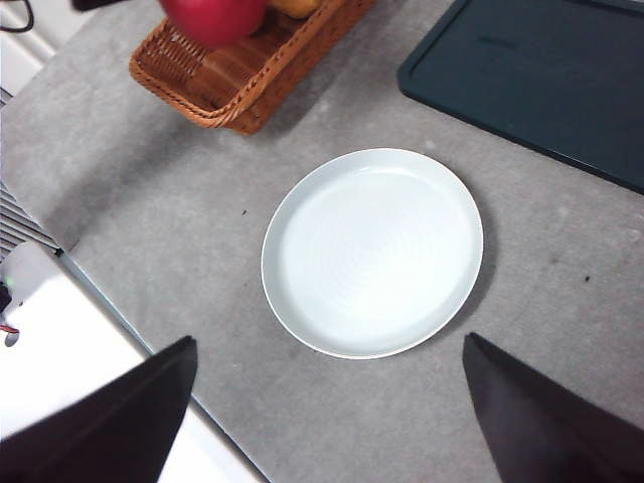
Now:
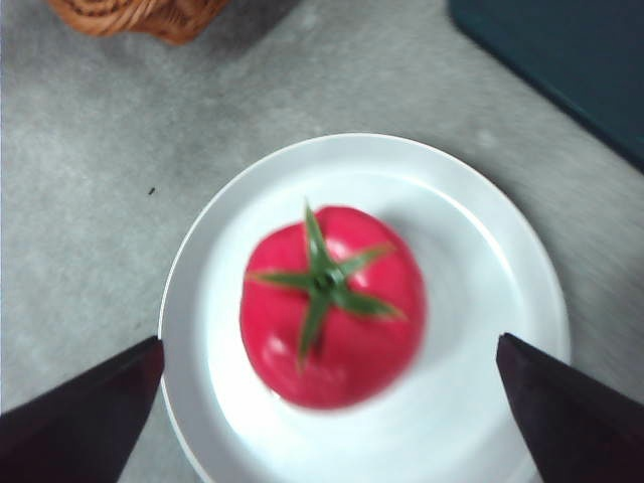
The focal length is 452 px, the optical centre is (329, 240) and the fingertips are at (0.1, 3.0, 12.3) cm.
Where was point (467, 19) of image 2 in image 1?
[409, 89]
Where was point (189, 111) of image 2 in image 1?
[261, 166]
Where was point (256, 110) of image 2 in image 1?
[300, 158]
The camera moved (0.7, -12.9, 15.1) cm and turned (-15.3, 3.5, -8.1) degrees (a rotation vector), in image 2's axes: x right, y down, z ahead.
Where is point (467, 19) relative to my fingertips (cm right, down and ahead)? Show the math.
In image 1: (409, 89)
Lens distortion: small
With the camera's turn undone = (409, 89) rotated by (15.3, -3.5, 8.1) degrees = (422, -46)
Disparity in y = -46 - 19 = -65 px
Pixels from centre = -46 - 240 = -286 px
Depth = (focal length * move down - pixels from centre * move ahead) / disparity = (452 * (-12.9) - (-286) * 15.1) / (-65) = (-5830.8 - (-4318.6)) / (-65) = -1512.2 / (-65) = 23.3 cm
Right of the camera ≈ 7.0 cm
Down from the camera ≈ -11.2 cm
Offset = (right, down, depth) - fingertips = (7.0, -11.2, 23.3) - (0.1, 3.0, 12.3) = (6.9, -14.2, 11.0) cm
Would closing now pinch that exact spot? no
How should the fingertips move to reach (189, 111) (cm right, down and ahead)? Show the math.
In image 1: (261, 166)
Lens distortion: small
With the camera's turn undone = (261, 166) rotated by (15.3, -3.5, 8.1) degrees = (246, 20)
Disparity in y = 20 - 111 = -91 px
Pixels from centre = 20 - 240 = -220 px
Depth = (focal length * move down - pixels from centre * move ahead) / disparity = (452 * (-12.9) - (-220) * 15.1) / (-91) = (-5830.8 - (-3322)) / (-91) = -2508.8 / (-91) = 27.6 cm
Right of the camera = (x - centre x) * depth / focal length = (189 - 329) * 27.6 / 452 = -8.5 cm
Down from the camera = (y - centre y) * depth / focal length = (111 - 240) * 27.6 / 452 = -7.9 cm
Offset = (right, down, depth) - fingertips = (-8.5, -7.9, 27.6) - (0.1, 3.0, 12.3) = (-8.6, -10.9, 15.3) cm
Would closing now pinch that exact spot? no
